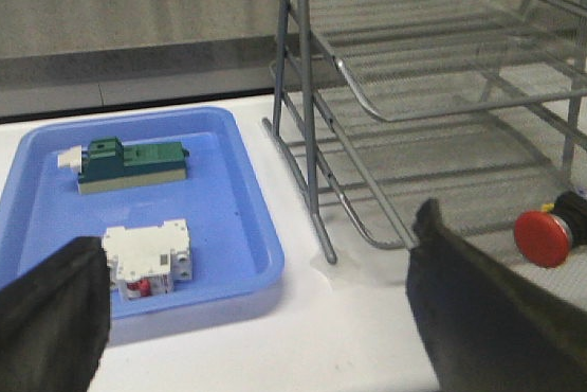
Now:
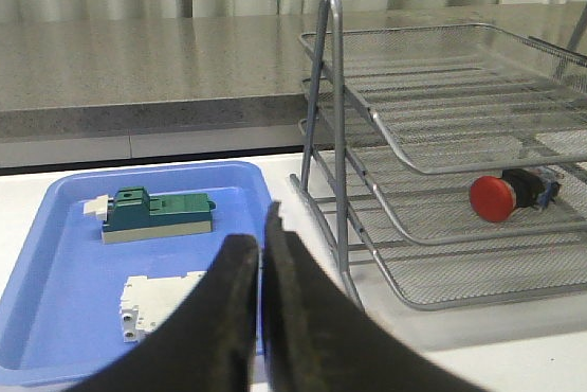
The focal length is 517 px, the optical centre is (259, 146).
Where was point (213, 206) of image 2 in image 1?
[187, 154]
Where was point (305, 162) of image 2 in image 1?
[276, 107]
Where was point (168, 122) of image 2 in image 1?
[138, 67]
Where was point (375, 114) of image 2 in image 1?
[340, 63]
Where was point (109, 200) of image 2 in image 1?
[83, 152]
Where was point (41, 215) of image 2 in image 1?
[15, 169]
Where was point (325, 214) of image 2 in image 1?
[296, 158]
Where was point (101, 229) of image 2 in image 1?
[76, 180]
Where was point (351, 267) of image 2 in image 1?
[321, 209]
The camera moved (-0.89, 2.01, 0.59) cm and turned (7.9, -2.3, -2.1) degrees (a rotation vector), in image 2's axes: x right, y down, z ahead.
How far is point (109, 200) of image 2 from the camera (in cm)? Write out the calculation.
In image 1: (83, 152)
Lens distortion: small
Corrected for the turn = (83, 152) rotated by (-7.9, 2.3, 2.1) degrees = (103, 217)
Disparity in y = 217 − 200 = 17 px
Pixels from centre = 217 − 146 = 71 px
Depth = (focal length × move down − pixels from centre × move ahead) ÷ disparity = (517 × 2.01 − 71 × 0.59) ÷ 17 = (1039.17 − 41.89) ÷ 17 = 997.28 ÷ 17 = 58.7 cm
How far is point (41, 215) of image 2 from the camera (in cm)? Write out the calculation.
In image 1: (15, 169)
Lens distortion: small
Corrected for the turn = (15, 169) rotated by (-7.9, 2.3, 2.1) degrees = (35, 232)
Disparity in y = 232 − 215 = 17 px
Pixels from centre = 232 − 146 = 86 px
Depth = (focal length × move down − pixels from centre × move ahead) ÷ disparity = (517 × 2.01 − 86 × 0.59) ÷ 17 = (1039.17 − 50.74) ÷ 17 = 988.43 ÷ 17 = 58.1 cm
